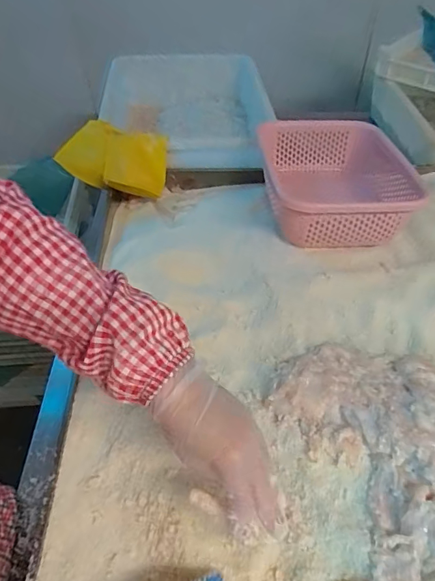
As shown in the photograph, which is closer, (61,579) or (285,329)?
(61,579)

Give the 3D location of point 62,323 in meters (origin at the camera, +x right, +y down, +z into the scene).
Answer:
(-0.129, 0.028, 0.362)

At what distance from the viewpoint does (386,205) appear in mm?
609

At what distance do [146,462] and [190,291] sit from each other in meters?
0.273

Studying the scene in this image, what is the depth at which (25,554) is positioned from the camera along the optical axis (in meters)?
0.491

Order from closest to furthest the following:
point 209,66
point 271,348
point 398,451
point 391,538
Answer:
1. point 391,538
2. point 398,451
3. point 271,348
4. point 209,66

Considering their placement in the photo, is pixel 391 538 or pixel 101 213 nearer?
pixel 391 538

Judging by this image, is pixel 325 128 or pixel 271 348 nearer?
pixel 271 348

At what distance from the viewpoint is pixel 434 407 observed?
46.2cm

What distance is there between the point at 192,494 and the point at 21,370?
3.164 ft

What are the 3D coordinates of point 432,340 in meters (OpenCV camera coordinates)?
(0.309, 0.071, 0.596)

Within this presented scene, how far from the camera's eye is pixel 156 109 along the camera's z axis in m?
1.012

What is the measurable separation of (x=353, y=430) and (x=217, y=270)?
319mm

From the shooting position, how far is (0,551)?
17.15 inches

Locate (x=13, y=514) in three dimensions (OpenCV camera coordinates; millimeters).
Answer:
(-233, 256, 498)

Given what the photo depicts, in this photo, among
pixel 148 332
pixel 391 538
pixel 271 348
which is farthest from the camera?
pixel 271 348

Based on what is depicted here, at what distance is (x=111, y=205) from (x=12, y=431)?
82.5cm

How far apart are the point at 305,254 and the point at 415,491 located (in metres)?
0.374

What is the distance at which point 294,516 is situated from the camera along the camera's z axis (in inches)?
16.81

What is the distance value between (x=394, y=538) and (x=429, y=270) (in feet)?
1.330

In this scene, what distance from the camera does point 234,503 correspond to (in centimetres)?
35.3

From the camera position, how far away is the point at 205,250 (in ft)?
2.307

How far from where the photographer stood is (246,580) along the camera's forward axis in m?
0.395
